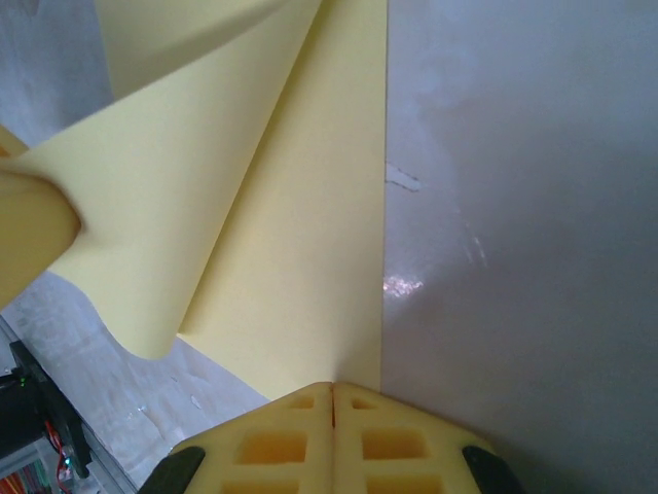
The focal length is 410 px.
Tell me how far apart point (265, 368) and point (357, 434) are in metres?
0.05

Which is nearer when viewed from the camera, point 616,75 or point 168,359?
point 616,75

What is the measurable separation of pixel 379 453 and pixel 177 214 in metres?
0.06

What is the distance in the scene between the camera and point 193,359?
143mm

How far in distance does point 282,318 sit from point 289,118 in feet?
0.15

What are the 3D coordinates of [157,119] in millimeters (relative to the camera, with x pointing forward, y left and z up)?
(73, 31, 24)

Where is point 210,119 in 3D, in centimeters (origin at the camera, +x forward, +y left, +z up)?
(7.4, 2.2, 2.4)

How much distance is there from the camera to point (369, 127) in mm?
67

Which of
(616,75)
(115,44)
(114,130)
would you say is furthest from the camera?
(115,44)

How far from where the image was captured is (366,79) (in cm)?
6.5

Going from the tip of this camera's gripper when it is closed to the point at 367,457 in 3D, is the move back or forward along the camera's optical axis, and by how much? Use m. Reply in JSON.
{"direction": "back", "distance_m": 0.022}

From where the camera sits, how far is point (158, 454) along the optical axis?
20.6cm

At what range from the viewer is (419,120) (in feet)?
0.20

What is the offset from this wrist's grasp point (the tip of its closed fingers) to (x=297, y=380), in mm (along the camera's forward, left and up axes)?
(9, 9, 3)

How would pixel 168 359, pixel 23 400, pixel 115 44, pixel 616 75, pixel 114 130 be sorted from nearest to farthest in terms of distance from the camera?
pixel 616 75 → pixel 114 130 → pixel 115 44 → pixel 168 359 → pixel 23 400

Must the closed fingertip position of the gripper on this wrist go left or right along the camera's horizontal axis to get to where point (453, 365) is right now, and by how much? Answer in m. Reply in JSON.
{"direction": "right", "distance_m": 0.021}

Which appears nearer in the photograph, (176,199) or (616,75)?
(616,75)

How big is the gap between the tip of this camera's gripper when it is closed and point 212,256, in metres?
0.05

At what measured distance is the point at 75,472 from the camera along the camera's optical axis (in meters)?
0.38

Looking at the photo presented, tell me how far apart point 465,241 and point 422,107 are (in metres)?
0.02

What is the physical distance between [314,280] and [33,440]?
449mm

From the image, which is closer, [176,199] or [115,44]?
[176,199]

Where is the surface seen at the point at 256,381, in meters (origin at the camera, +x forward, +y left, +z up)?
(0.117, 0.021, -0.038)

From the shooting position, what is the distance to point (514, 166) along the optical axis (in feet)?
0.18

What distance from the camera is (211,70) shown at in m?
0.07

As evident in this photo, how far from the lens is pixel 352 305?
0.268ft

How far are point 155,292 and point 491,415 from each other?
8.3 centimetres
